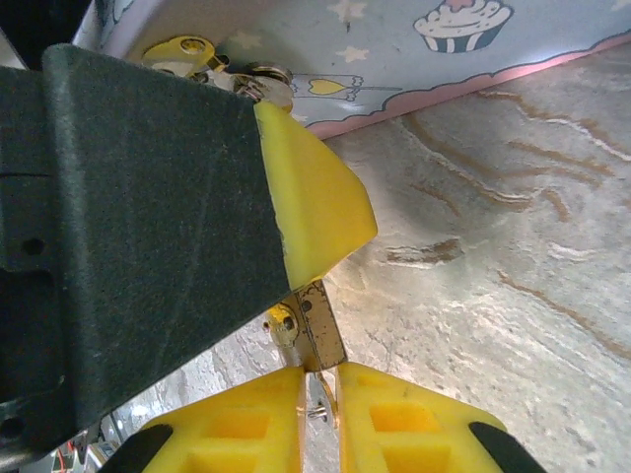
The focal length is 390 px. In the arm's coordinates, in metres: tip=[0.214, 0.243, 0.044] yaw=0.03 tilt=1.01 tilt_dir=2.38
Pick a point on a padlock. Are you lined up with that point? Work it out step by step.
Padlock: at (314, 330)
Spot straight below the gripper: (321, 382)
Gap right in the image ≈ 0.006 m
Gap up in the image ≈ 0.013 m
Image right, in the arm's axes = (cos(yaw), sin(yaw)) = (cos(0.03), sin(0.03)) = (1.000, 0.030)
Image up, in the arm's axes = (-sin(yaw), cos(yaw)) = (-0.030, 1.000)
Move = gap right · image right + gap up · image up = 0.006 · (1.000, 0.030) + 0.013 · (-0.030, 1.000) = (0.006, 0.013) m
New position = tip + move = (0.214, 0.243) + (0.006, 0.013) = (0.220, 0.256) m
Length of the move = √(0.006² + 0.013²) = 0.014 m
Lined up (within 0.02 m)? 0.014 < 0.02, so yes
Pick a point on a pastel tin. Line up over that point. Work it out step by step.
Pastel tin: at (424, 69)
Spot straight below the gripper: (321, 382)
Gap right in the image ≈ 0.029 m
Gap up in the image ≈ 0.074 m
Image right, in the arm's axes = (cos(yaw), sin(yaw)) = (cos(0.03), sin(0.03)) = (1.000, 0.030)
Image up, in the arm's axes = (-sin(yaw), cos(yaw)) = (-0.030, 1.000)
Move = gap right · image right + gap up · image up = 0.029 · (1.000, 0.030) + 0.074 · (-0.030, 1.000) = (0.027, 0.075) m
New position = tip + move = (0.214, 0.243) + (0.027, 0.075) = (0.241, 0.318) m
Length of the move = √(0.027² + 0.075²) = 0.080 m
Lined up to begin with (within 0.02 m)? 0.080 ≥ 0.02, so no
